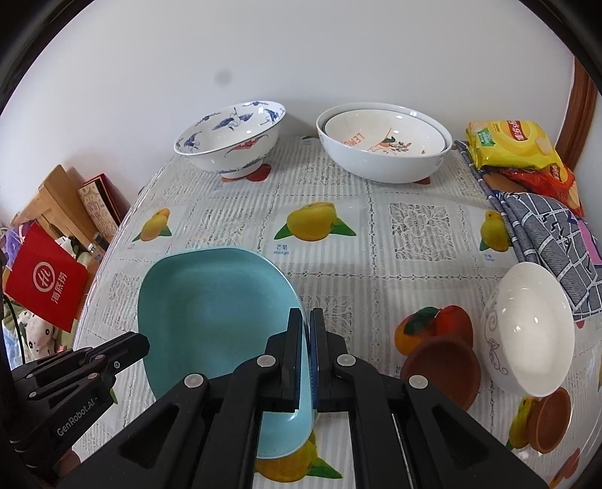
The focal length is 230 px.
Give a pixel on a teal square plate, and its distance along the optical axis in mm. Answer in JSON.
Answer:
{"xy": [215, 309], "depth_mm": 159}

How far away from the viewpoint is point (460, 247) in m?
0.23

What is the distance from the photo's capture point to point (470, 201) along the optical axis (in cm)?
26.4

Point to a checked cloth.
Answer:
(546,233)

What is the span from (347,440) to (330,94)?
0.47m

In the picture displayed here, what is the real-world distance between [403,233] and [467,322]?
0.12 m

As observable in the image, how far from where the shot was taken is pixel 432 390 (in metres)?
0.06

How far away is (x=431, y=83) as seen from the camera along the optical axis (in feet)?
0.92

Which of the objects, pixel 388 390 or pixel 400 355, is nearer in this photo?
pixel 388 390

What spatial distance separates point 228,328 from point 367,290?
0.13 metres

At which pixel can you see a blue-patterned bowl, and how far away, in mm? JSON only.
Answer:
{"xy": [230, 137], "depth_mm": 367}

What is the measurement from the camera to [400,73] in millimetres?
281

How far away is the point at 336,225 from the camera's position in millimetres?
253

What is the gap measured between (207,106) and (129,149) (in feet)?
0.88

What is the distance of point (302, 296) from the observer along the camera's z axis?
0.712 ft

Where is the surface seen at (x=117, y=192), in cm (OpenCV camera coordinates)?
(-59.0, -20.2, 52.7)

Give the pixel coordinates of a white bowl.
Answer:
(527, 331)

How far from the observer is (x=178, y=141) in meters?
0.29

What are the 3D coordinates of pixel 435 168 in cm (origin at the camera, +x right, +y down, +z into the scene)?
(16.2, -11.0, 24.2)

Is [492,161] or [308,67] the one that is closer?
[492,161]

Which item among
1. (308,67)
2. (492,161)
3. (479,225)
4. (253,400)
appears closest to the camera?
(253,400)
